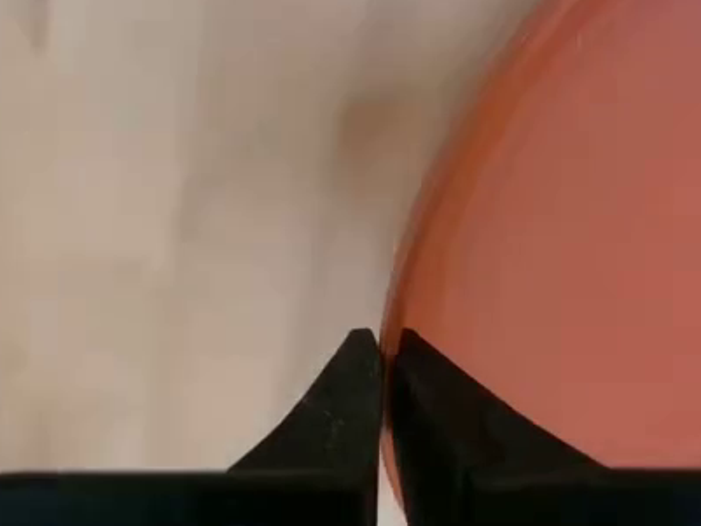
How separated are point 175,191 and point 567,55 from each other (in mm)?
126

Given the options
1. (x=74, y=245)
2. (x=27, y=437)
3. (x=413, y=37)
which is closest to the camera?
(x=413, y=37)

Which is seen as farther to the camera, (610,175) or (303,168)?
(303,168)

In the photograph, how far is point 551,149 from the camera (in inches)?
4.81

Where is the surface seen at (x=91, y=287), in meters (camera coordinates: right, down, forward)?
(-0.093, 0.009, 0.199)

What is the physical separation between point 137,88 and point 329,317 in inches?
3.91

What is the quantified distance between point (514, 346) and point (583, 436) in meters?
0.037

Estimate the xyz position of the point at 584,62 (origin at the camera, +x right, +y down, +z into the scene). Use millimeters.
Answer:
(49, -42, 118)

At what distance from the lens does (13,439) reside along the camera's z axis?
8.74 inches

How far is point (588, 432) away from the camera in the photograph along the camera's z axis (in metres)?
0.150

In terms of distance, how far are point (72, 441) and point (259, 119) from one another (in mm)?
149

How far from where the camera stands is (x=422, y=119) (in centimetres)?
17.9

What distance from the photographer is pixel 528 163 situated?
121mm

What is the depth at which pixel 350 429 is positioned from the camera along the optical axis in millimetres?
67

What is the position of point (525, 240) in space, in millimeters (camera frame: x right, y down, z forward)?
(39, -5, 127)

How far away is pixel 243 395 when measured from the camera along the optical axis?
214 mm

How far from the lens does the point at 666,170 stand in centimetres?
13.3

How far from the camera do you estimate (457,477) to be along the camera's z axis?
6.3cm

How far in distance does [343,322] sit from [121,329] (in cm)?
8.1

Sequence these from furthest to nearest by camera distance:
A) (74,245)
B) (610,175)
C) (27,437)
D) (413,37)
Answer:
(27,437) → (74,245) → (413,37) → (610,175)

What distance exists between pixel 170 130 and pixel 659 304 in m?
0.151

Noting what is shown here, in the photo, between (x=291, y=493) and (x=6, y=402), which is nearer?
(x=291, y=493)

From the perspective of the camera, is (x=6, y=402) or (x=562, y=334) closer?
(x=562, y=334)
